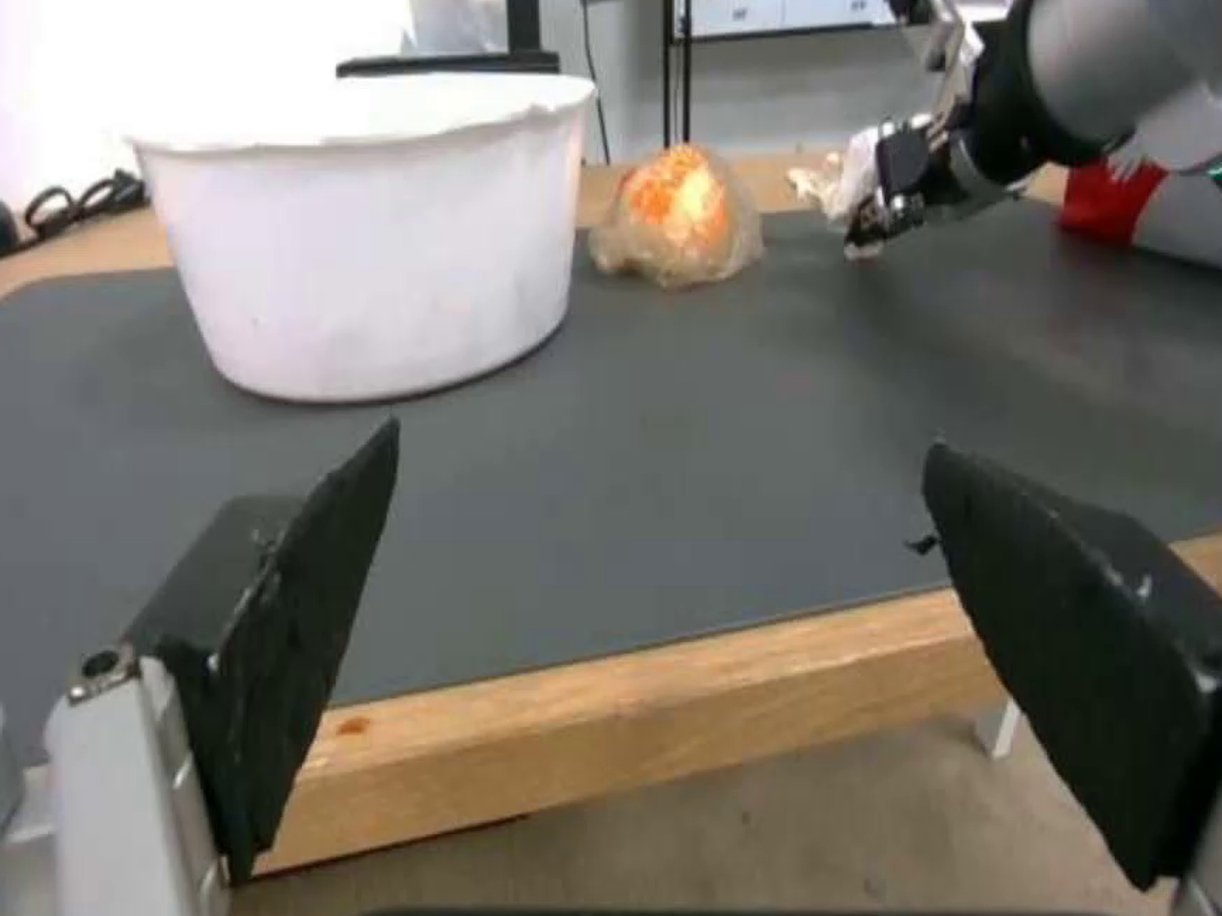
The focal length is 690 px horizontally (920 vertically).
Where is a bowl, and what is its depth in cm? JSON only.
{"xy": [366, 227], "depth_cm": 26.9}
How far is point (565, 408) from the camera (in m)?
0.300
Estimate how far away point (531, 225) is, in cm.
31.0
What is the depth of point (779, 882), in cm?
98.4
